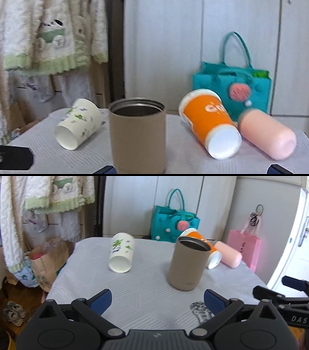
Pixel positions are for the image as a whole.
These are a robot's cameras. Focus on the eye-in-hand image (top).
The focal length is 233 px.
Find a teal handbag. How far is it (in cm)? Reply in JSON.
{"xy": [232, 87], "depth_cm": 82.9}
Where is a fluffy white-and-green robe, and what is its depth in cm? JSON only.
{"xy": [44, 22], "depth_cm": 63.9}
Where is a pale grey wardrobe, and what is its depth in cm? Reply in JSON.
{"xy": [235, 7], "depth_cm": 93.2}
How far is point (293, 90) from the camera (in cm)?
105.8
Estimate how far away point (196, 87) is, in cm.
86.8
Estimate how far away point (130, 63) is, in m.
1.030
